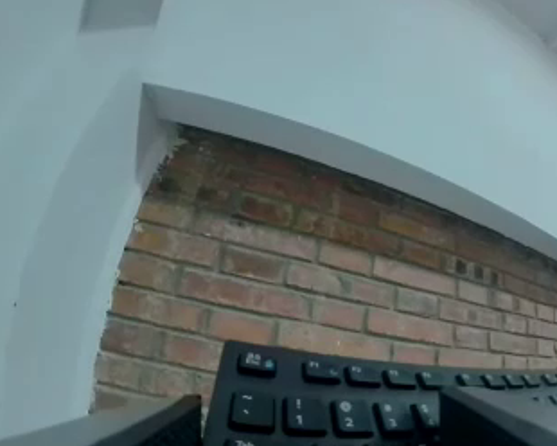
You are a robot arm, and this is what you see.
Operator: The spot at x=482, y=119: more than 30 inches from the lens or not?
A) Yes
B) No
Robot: B
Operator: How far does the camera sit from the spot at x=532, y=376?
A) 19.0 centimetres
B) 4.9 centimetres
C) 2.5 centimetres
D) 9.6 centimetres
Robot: D
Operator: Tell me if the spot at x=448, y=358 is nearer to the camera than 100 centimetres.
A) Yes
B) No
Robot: A
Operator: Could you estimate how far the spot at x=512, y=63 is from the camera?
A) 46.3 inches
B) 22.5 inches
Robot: B
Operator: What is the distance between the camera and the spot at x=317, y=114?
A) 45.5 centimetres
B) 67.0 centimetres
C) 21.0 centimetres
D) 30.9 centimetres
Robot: A
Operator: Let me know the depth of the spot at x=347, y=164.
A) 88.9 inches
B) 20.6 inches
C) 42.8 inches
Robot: B
